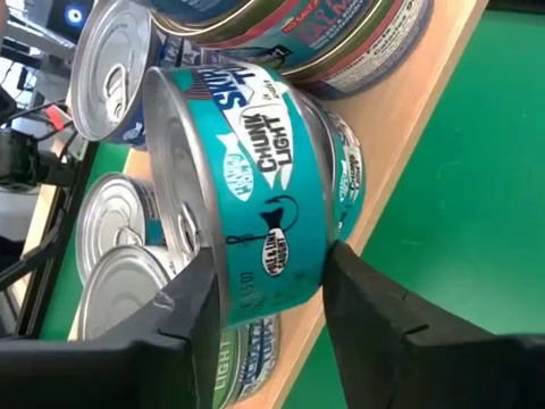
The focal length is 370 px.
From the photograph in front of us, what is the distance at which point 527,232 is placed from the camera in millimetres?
254

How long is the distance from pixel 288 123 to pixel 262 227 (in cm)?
2.9

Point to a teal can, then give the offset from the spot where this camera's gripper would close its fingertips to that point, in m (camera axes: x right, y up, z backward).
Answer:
[268, 227], offset (-0.003, 0.013, 0.016)

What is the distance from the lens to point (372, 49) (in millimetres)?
142

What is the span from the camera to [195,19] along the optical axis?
10.9 cm

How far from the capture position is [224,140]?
0.301 feet

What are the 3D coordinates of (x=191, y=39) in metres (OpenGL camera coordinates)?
(-0.027, 0.054, -0.120)

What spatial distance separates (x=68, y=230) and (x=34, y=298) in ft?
0.582

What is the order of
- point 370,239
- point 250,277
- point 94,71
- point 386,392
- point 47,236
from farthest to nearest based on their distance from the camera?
point 47,236 > point 370,239 > point 94,71 > point 250,277 > point 386,392

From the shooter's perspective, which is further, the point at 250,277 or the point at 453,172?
the point at 453,172

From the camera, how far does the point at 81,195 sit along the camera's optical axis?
623 mm

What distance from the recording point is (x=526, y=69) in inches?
10.37

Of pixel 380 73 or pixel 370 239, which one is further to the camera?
pixel 370 239

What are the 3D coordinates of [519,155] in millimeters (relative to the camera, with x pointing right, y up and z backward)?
(166, 33, -261)

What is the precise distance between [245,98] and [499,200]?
234mm

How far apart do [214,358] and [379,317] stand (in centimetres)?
3.5

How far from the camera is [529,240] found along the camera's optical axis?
253 millimetres

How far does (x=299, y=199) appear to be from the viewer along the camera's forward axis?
9.7 cm
